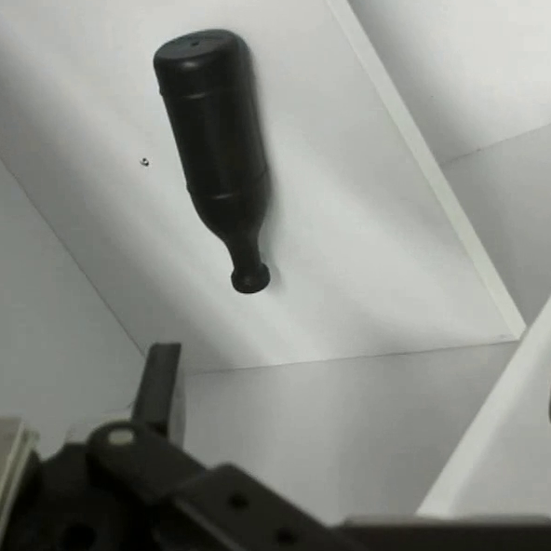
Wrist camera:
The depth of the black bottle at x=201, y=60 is 25 centimeters.
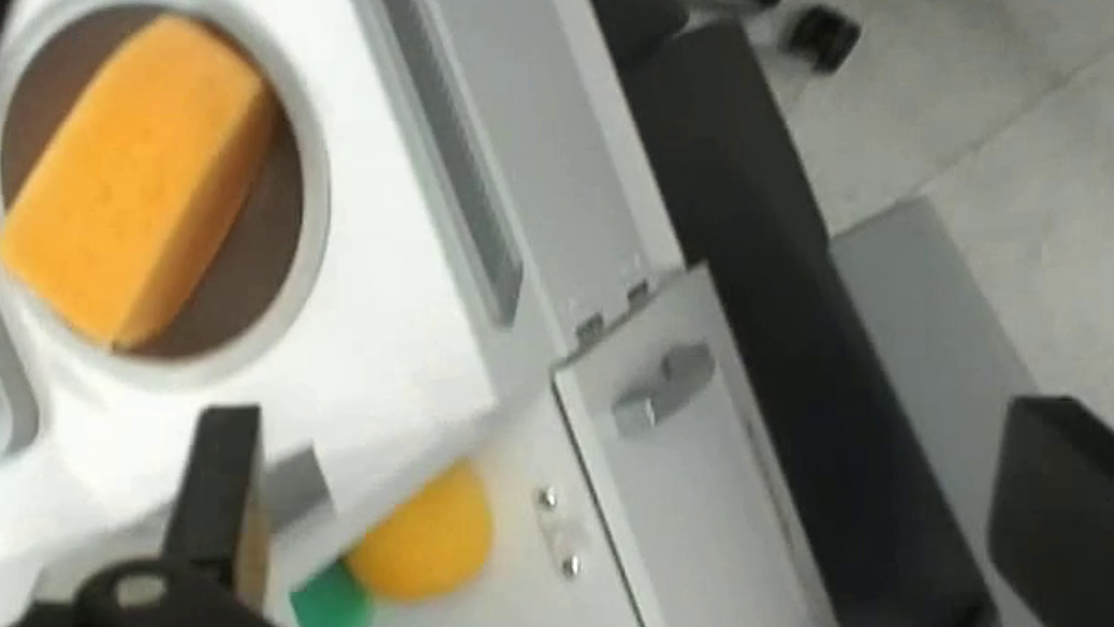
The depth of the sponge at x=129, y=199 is 49 centimeters.
